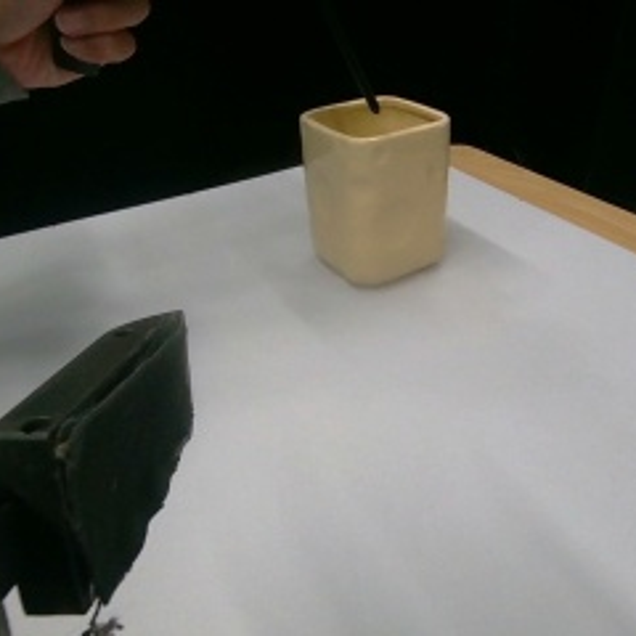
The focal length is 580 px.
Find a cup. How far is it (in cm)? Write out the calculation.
Location: (377, 186)
Edges: (308, 190), (446, 190)
Span in the image = 446 - 308 = 138 px
Physical span ~ 9.5 cm
Depth = focal length * physical span / span in the image = 580 * 9.5 / 138 = 39.9 cm
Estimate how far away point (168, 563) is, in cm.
24.6
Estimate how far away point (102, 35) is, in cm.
30.7
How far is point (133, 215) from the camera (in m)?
0.530
